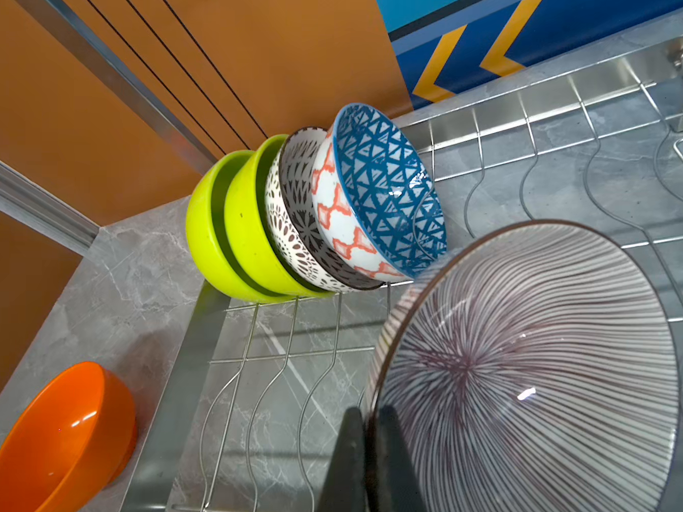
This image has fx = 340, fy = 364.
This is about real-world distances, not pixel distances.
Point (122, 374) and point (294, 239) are 0.309 m apart.
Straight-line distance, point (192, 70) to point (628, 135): 0.458 m.
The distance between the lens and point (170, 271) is 0.454 m.
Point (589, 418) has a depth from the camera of 0.129 m.
